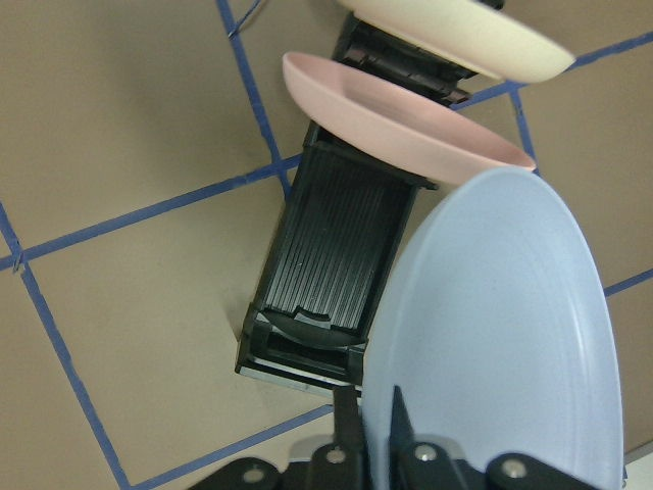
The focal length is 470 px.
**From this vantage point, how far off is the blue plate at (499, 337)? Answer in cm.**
22 cm from the camera.

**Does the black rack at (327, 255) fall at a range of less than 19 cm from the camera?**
no

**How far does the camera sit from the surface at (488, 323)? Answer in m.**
Roughly 0.21 m from the viewpoint.

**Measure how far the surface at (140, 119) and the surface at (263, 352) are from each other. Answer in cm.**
Roughly 23 cm in a straight line.

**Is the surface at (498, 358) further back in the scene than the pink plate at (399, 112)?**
no

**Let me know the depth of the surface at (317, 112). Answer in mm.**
The surface at (317, 112) sits about 290 mm away.

